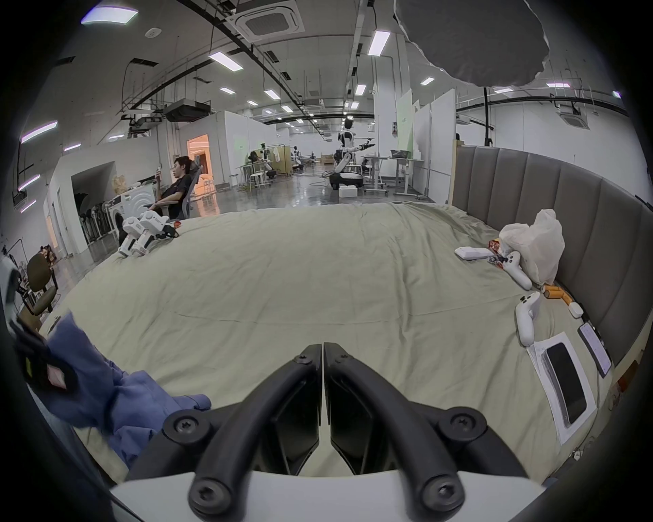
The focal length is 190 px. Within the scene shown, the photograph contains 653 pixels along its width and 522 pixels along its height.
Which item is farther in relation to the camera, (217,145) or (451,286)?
(217,145)

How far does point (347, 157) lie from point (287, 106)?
419.9 cm

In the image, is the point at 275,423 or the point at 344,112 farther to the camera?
the point at 344,112

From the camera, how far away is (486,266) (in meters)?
0.404

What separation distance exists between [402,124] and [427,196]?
5.571 ft

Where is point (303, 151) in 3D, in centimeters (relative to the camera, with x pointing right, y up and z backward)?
(-79.3, 382.0, -595.7)

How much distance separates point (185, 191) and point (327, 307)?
1869mm

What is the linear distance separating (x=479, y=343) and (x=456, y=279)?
177mm

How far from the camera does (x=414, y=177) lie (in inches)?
141.19

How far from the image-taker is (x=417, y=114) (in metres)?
2.832

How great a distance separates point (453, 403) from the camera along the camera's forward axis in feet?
0.535

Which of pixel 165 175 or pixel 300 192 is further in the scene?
pixel 165 175

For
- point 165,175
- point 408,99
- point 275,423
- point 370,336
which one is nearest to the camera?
point 275,423

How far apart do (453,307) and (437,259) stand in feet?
0.588

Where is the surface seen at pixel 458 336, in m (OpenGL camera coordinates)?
(0.215, -0.122, -0.252)

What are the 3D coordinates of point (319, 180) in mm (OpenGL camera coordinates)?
(-205, 2267, -5108)

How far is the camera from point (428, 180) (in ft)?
9.589

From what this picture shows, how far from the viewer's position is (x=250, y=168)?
553.9cm

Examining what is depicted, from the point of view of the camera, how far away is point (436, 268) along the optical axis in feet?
1.363

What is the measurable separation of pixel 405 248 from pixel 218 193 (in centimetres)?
650.4

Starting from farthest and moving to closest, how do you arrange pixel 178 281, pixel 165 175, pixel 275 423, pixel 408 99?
pixel 165 175 → pixel 408 99 → pixel 178 281 → pixel 275 423

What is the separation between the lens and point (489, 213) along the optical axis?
61.9cm

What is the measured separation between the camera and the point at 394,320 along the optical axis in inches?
11.81
